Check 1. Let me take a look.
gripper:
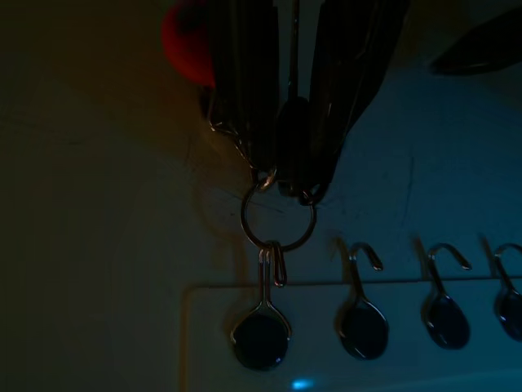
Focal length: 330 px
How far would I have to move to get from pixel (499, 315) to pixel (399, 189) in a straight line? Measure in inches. 2.6 in
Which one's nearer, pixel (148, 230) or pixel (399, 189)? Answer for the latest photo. pixel (148, 230)
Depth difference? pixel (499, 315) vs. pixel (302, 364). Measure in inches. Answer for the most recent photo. 1.2 in
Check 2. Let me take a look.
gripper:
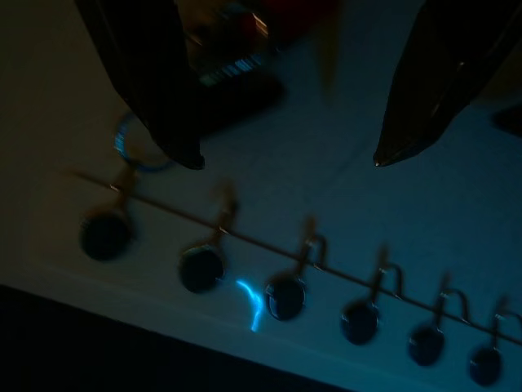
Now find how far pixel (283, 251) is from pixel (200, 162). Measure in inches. 2.5 in
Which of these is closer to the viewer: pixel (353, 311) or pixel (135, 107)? pixel (135, 107)
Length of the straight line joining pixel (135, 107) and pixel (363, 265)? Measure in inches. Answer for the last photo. 4.8 in
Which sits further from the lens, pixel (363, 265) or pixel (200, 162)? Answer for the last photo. pixel (363, 265)
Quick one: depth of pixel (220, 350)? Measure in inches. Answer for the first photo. 4.1 in
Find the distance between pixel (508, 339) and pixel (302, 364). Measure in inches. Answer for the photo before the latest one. 3.7 in
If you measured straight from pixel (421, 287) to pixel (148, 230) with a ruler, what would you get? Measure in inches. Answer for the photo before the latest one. 4.4 in
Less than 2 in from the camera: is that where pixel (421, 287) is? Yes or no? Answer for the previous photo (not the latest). no
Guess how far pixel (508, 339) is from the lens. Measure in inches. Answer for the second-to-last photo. 5.4 in
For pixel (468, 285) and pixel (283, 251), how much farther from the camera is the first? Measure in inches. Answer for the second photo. 1.0 in
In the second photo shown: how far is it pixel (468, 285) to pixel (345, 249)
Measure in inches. 2.9 in
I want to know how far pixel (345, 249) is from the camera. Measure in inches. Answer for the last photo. 6.0 in
